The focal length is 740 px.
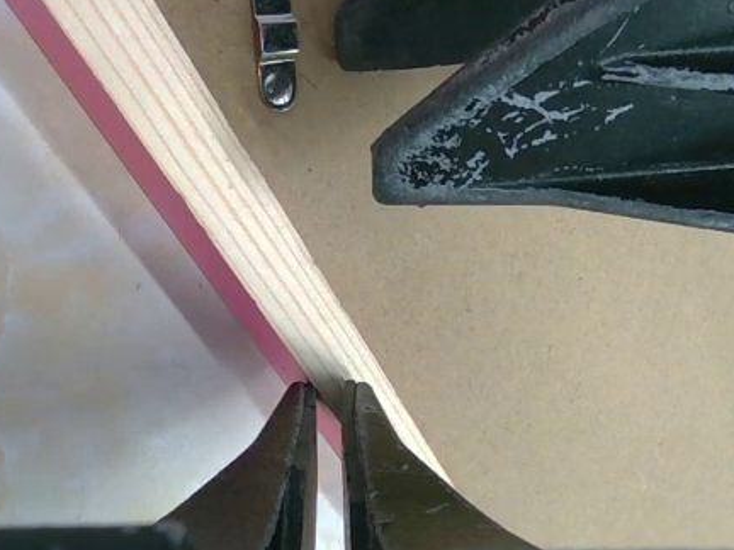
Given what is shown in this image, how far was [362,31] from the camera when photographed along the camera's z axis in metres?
0.135

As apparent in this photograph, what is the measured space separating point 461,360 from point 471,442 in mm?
24

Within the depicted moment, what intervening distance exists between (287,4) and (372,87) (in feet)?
0.083

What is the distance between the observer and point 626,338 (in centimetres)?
21.9

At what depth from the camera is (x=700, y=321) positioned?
0.790 feet

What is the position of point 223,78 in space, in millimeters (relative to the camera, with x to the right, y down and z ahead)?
(-26, -36, 134)

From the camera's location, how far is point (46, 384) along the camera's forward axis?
13.2cm

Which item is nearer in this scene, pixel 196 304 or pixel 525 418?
pixel 196 304

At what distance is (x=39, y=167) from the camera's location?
0.406 ft

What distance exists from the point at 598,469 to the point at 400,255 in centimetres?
11.0

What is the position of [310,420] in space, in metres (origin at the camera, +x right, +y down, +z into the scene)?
(-0.010, 0.025, 0.125)

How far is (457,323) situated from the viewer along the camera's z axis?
179 millimetres

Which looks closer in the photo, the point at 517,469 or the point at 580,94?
the point at 580,94

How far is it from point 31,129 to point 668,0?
9.9 cm

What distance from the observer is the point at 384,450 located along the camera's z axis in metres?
0.106

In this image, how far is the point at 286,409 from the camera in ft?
0.412

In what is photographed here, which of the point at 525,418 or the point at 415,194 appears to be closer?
the point at 415,194

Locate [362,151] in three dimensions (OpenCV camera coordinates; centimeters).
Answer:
(-0.1, -2.5, 15.4)

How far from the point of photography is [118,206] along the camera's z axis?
0.133 m

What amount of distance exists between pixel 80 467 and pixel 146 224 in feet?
0.161

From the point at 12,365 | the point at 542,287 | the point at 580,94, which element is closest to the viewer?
the point at 580,94

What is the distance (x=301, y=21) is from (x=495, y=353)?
95 mm

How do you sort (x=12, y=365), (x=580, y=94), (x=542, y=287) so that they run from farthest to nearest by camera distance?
(x=542, y=287)
(x=12, y=365)
(x=580, y=94)
